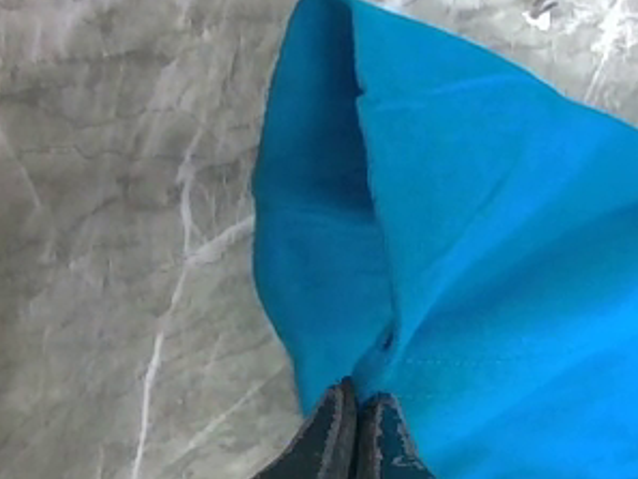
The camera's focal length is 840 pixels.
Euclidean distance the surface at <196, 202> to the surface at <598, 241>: 4.9 inches
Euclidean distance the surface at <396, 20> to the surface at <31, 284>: 4.4 inches
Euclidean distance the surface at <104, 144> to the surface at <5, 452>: 3.3 inches
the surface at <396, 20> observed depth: 8.5 inches
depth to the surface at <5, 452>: 8.8 inches
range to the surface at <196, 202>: 8.8 inches
